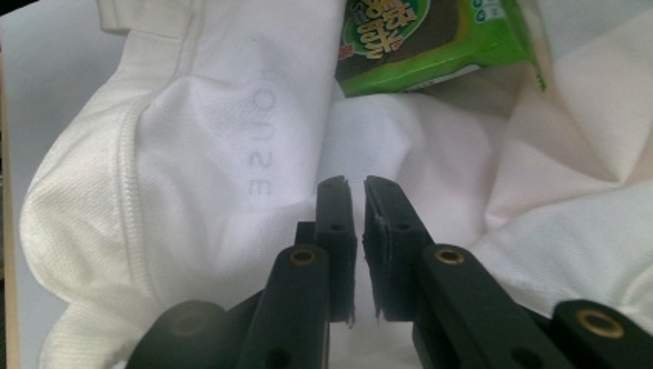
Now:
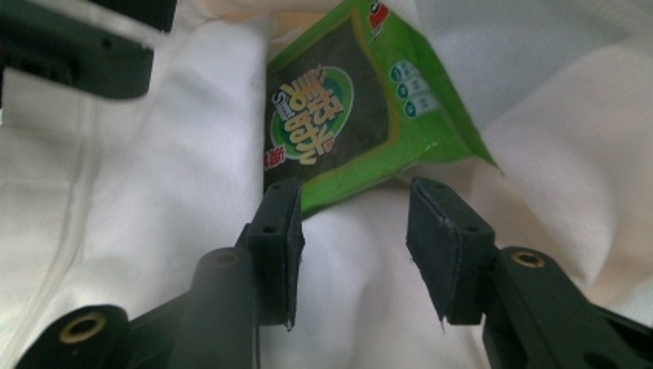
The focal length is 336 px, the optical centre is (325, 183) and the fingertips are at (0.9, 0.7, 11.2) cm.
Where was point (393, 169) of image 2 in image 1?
[455, 61]
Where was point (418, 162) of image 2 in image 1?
[477, 59]
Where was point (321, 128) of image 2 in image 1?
[391, 32]
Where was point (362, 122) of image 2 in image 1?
[432, 28]
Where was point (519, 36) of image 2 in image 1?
out of view
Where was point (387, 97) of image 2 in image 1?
[460, 7]
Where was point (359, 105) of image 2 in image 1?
[431, 15]
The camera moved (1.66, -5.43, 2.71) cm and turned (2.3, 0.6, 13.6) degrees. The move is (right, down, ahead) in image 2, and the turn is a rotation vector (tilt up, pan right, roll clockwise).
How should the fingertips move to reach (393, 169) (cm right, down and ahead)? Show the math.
Same point in image 1: (455, 61)
Lens distortion: small
With the camera's turn undone = (455, 61) rotated by (-2.3, -0.6, -13.6) degrees = (419, 50)
Parallax in y = 50 - 169 = -119 px
Pixels from centre = 50 - 183 = -133 px
Depth = (focal length * move down - pixels from centre * move ahead) / parallax = (336 * (-5.43) - (-133) * 2.71) / (-119) = (-1824.48 - (-360.43)) / (-119) = -1464.05 / (-119) = 12.3 cm
Right of the camera = (x - centre x) * depth / focal length = (393 - 325) * 12.3 / 336 = 2.5 cm
Down from the camera = (y - centre y) * depth / focal length = (169 - 183) * 12.3 / 336 = -0.5 cm
From the fingertips = (right, down, depth) - fingertips = (2.5, -0.5, 12.3) - (0.9, 0.7, 11.2) = (1.6, -1.2, 1.1) cm
Is that point where the fingertips would close? maybe
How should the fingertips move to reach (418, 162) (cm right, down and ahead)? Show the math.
Same point in image 1: (477, 59)
Lens distortion: small
With the camera's turn undone = (477, 59) rotated by (-2.3, -0.6, -13.6) degrees = (439, 43)
Parallax in y = 43 - 162 = -119 px
Pixels from centre = 43 - 183 = -140 px
Depth = (focal length * move down - pixels from centre * move ahead) / parallax = (336 * (-5.43) - (-140) * 2.71) / (-119) = (-1824.48 - (-379.4)) / (-119) = -1445.08 / (-119) = 12.1 cm
Right of the camera = (x - centre x) * depth / focal length = (418 - 325) * 12.1 / 336 = 3.3 cm
Down from the camera = (y - centre y) * depth / focal length = (162 - 183) * 12.1 / 336 = -0.8 cm
From the fingertips = (right, down, depth) - fingertips = (3.3, -0.8, 12.1) - (0.9, 0.7, 11.2) = (2.4, -1.5, 0.9) cm
Is that point where the fingertips would close? maybe
